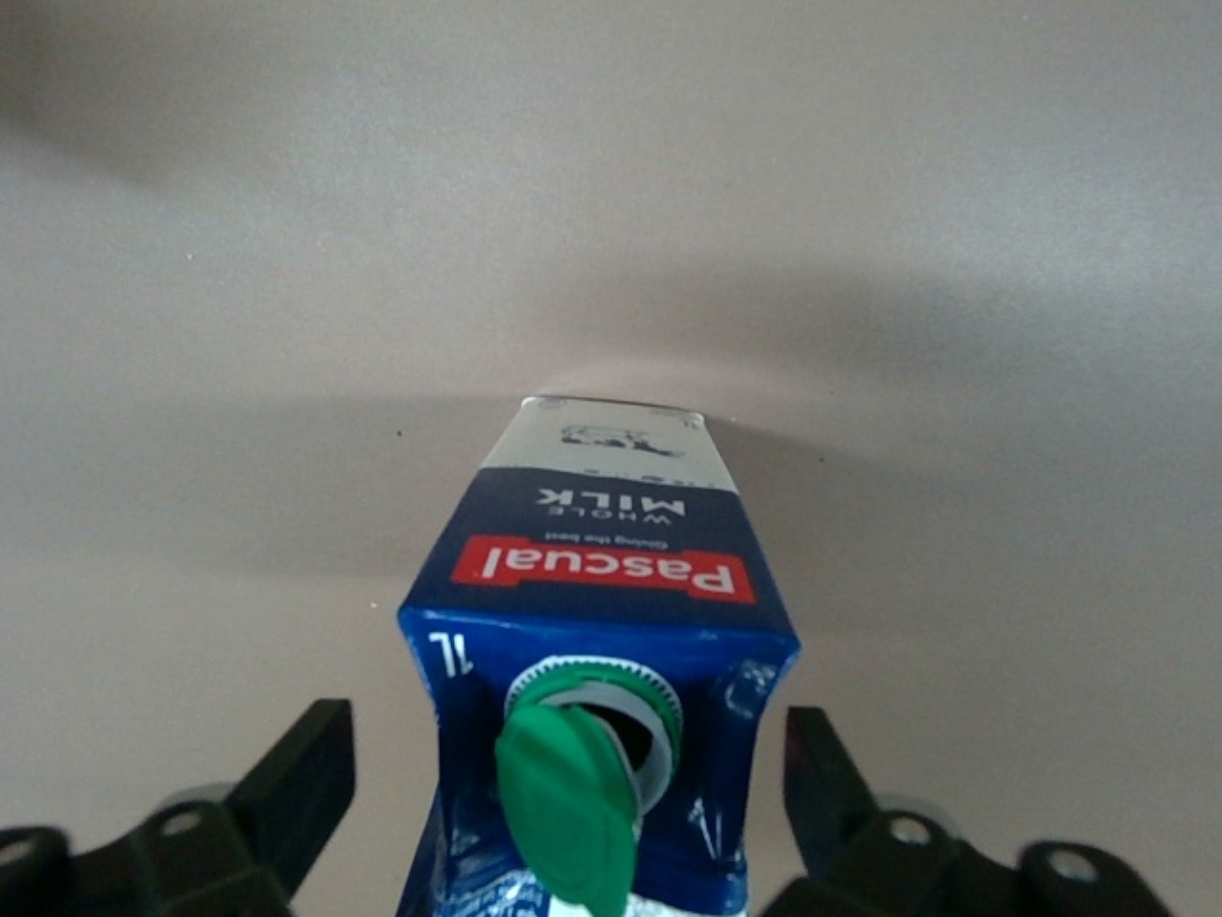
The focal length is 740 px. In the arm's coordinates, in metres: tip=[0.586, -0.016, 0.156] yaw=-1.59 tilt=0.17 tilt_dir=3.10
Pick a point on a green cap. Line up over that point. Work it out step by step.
Green cap: at (562, 774)
Where the gripper would land: (570, 746)
Gap right in the image ≈ 0.002 m
Gap up in the image ≈ 0.027 m, after correcting for the viewing angle (in raw pixels, the point is below the landing spot)
Image right, in the arm's axes = (cos(yaw), sin(yaw)) = (cos(-1.59), sin(-1.59)) = (-0.019, -1.000)
Image up, in the arm's axes = (-sin(yaw), cos(yaw)) = (1.000, -0.019)
Move = gap right × image right + gap up × image up = 0.002 × (-0.019, -1.000) + 0.027 × (1.000, -0.019) = (0.027, -0.003) m
New position = tip + move = (0.586, -0.016) + (0.027, -0.003) = (0.613, -0.019) m
Distance to move = √(0.027² + (-0.003)²) = 0.027 m
Lined up to begin with (within 0.02 m)? 0.027 ≥ 0.02, so no
